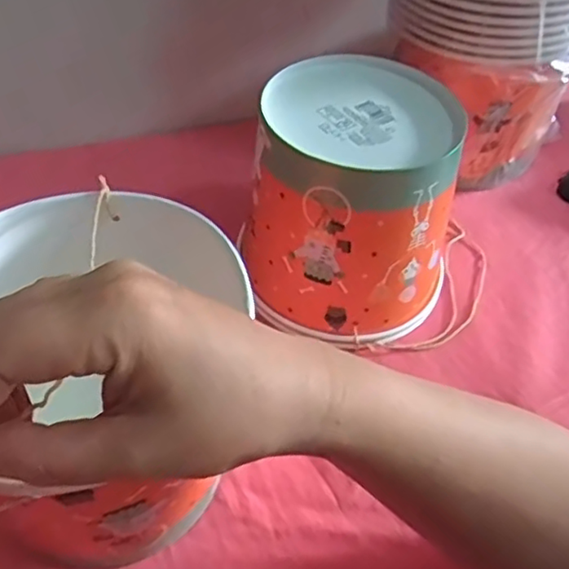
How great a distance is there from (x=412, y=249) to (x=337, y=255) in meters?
0.05

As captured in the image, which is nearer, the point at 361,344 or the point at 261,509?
the point at 261,509

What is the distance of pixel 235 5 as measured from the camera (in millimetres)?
564

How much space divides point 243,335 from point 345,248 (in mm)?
195

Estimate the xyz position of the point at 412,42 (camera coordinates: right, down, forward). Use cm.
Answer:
(10.2, -19.1, 49.7)

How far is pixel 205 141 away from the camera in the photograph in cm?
61.5

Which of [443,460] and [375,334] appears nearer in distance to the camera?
[443,460]

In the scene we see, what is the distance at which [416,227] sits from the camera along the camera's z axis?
39.5 cm

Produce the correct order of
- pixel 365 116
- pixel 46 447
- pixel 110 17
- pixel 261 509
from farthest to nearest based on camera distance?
pixel 110 17
pixel 365 116
pixel 261 509
pixel 46 447

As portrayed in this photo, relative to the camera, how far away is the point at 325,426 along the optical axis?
0.731 ft

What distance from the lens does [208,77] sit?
0.60 meters

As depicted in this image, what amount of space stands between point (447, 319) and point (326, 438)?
269 millimetres

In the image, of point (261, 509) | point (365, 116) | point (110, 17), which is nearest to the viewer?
point (261, 509)

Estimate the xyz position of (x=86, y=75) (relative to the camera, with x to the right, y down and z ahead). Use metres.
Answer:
(-0.181, -0.191, 0.582)

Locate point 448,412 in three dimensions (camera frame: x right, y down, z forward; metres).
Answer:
(0.066, 0.052, 0.259)

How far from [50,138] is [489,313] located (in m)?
0.42

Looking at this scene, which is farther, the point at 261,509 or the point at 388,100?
the point at 388,100

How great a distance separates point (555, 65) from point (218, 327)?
0.38 meters

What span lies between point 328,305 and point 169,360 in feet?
0.81

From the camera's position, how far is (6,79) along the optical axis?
1.829 feet

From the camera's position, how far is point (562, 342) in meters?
0.46

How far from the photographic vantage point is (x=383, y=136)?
395mm

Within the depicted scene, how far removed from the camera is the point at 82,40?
566 millimetres
